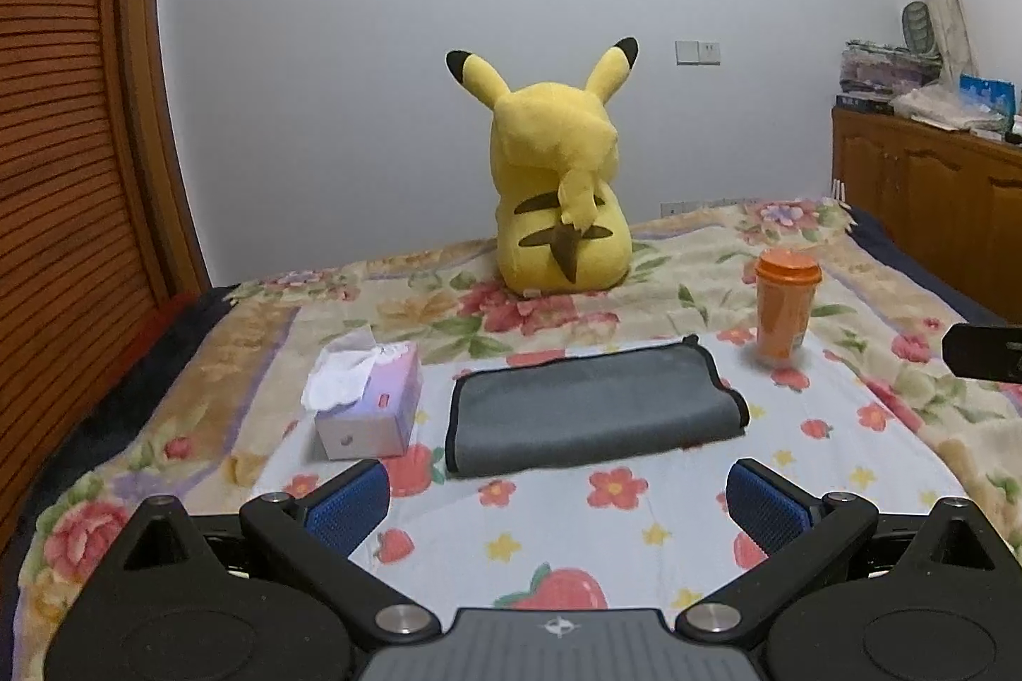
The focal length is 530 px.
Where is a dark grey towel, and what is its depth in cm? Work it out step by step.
Position in the image: (589, 404)
Endpoints: (447, 433), (727, 385)
Apparent size = √((727 - 447)² + (433 - 385)²) = 284 px
Real size ≈ 30.8 cm
Depth = focal length · real size / apparent size = 530 · 30.8 / 284 = 57.5 cm
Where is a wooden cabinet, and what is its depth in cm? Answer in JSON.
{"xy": [980, 207], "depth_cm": 111.8}
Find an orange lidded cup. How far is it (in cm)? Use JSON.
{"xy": [785, 305], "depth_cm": 56.2}
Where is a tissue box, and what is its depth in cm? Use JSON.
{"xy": [370, 404], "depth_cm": 49.8}
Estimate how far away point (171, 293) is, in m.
0.819
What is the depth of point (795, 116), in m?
1.780
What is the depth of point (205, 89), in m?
1.431
